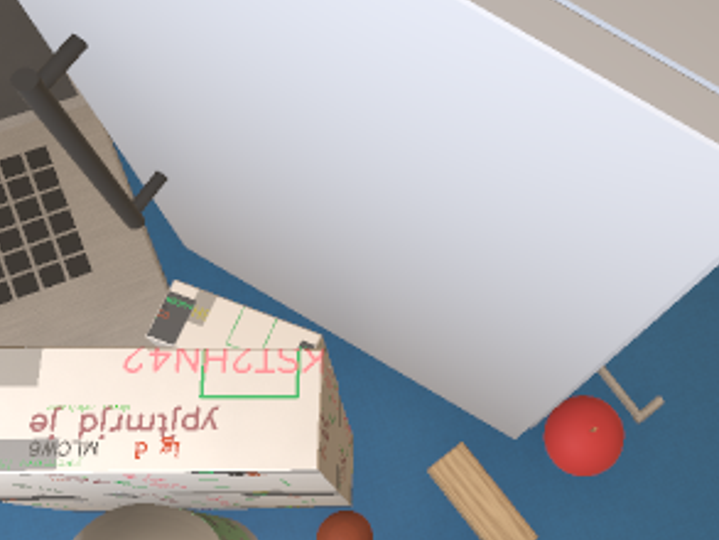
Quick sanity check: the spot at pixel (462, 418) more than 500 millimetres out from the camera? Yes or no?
Yes
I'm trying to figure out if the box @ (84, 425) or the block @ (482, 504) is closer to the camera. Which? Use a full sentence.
Comparing how far the box @ (84, 425) and the block @ (482, 504) are from the camera, the nearer is the box.
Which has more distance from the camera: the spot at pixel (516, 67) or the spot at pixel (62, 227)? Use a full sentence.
Comparing the spot at pixel (516, 67) and the spot at pixel (62, 227), the more distant object is the spot at pixel (62, 227).
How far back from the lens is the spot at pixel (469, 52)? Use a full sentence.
The distance between the lens and the spot at pixel (469, 52) is 224 millimetres.
